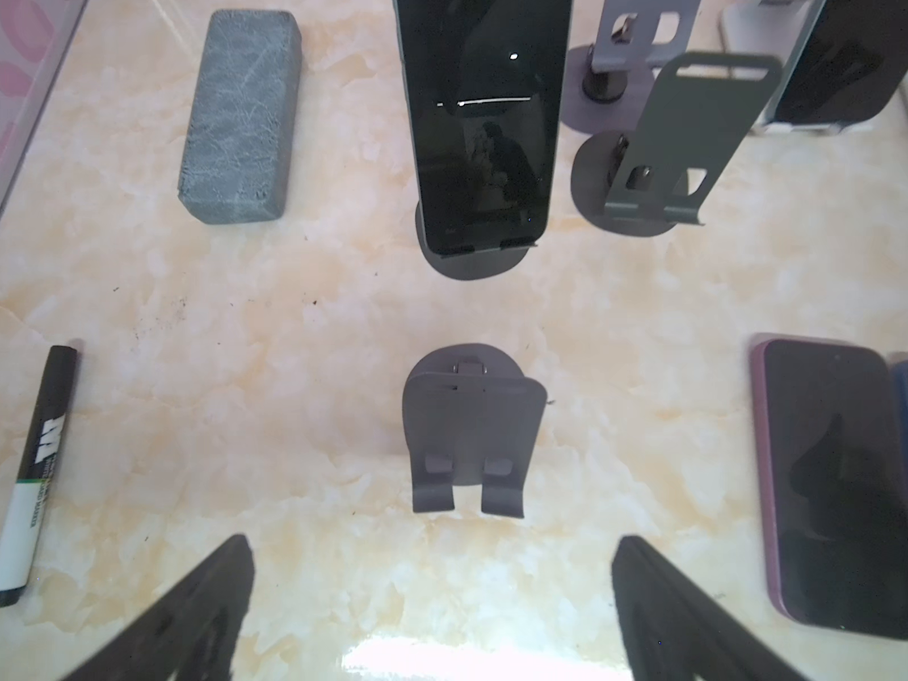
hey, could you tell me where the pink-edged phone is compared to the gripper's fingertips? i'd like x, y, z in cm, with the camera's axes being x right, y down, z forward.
(22.4, 5.0, 11.5)
